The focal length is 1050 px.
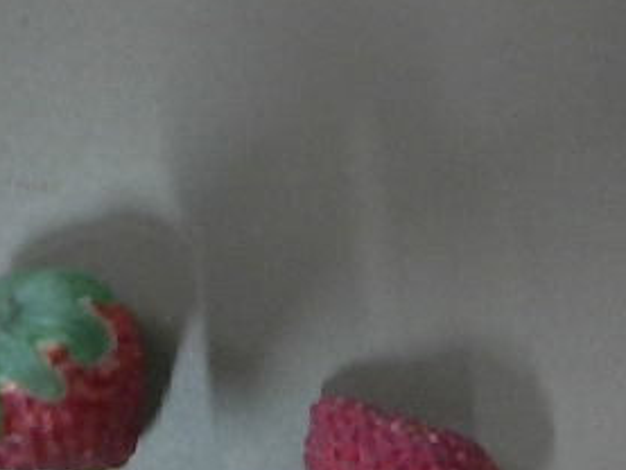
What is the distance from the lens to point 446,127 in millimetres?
166

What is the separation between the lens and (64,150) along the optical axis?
0.17 metres

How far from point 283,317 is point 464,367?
3.1 cm

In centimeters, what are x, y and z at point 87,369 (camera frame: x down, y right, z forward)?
(2.0, -3.3, 15.6)

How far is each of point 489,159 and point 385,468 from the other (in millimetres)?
50

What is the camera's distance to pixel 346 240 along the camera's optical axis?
171 millimetres

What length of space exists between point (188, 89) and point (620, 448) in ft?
0.30

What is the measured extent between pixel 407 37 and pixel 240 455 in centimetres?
7.6

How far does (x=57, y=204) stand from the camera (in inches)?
6.88

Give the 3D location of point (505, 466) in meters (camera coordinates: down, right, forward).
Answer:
(0.038, 0.032, 0.178)

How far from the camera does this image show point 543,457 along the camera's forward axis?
0.580ft

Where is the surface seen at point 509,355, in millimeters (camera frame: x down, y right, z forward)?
(19, 32, 173)

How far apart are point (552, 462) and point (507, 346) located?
21 millimetres

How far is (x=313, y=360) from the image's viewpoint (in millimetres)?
177

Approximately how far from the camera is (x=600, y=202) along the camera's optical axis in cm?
16.6

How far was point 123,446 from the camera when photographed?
168 mm

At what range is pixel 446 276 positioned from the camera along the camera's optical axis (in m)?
0.17
